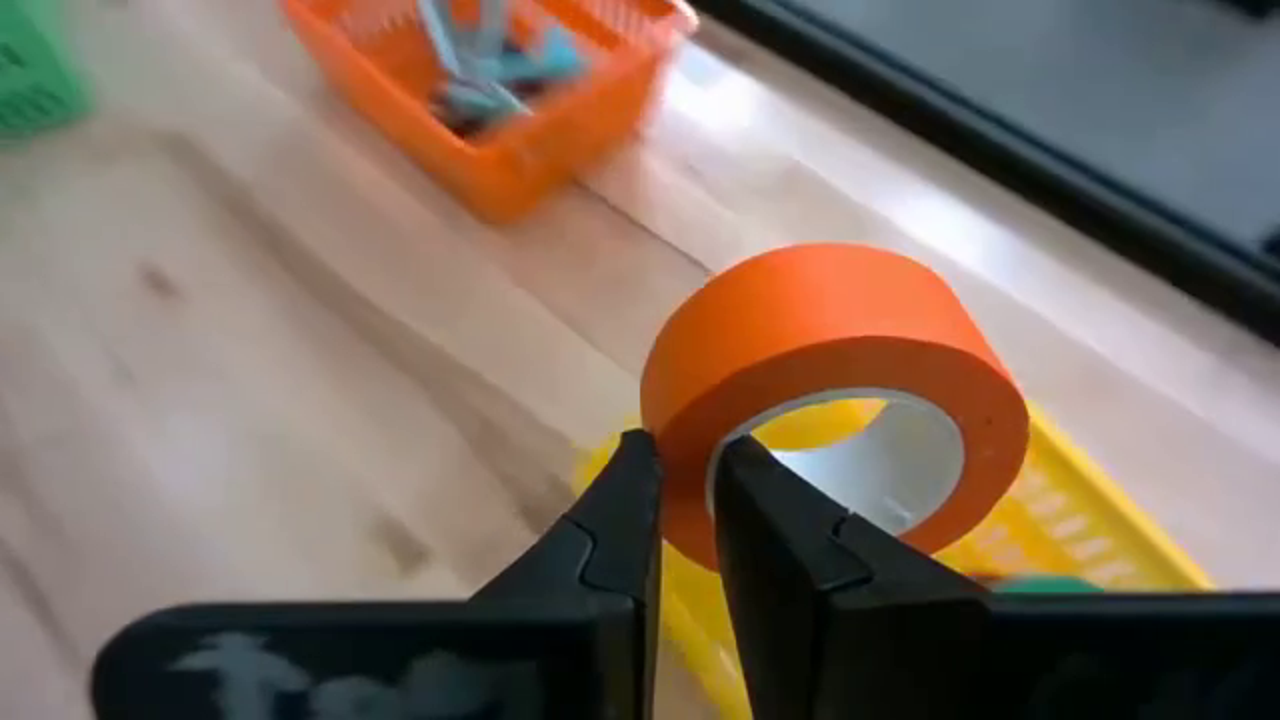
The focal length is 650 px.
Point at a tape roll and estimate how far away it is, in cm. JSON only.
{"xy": [825, 323], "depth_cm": 9.7}
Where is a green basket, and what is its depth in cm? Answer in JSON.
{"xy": [43, 91], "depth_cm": 25.9}
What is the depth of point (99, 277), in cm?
24.6
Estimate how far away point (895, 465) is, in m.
0.126
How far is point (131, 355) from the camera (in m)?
0.231
